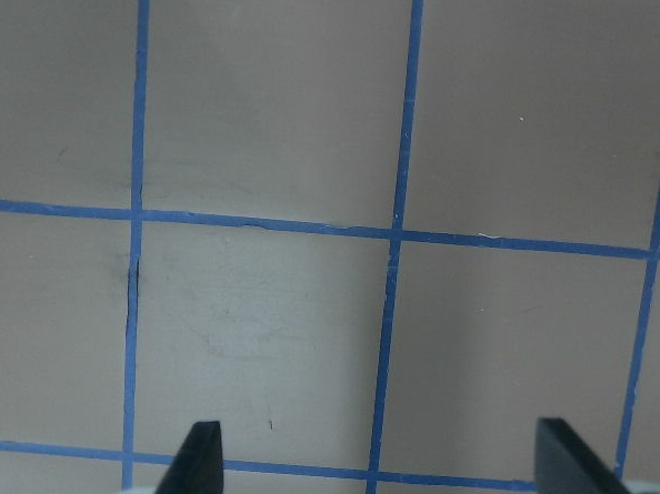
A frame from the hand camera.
Tell me how far into the scene the surface at (115, 310) sits, measured from the camera. 489 mm
For this image, determine the depth of the surface at (643, 266). 476 mm
Looking at this photo, what's the depth of the surface at (491, 416)? 496 mm
Where along the depth axis is the surface at (169, 332), counting from the camera? 491 mm
In this photo, does the surface at (355, 203) lie less than 200 mm from the point the shot was taken from? no
How far back from the lens is the surface at (387, 432)? 500 mm
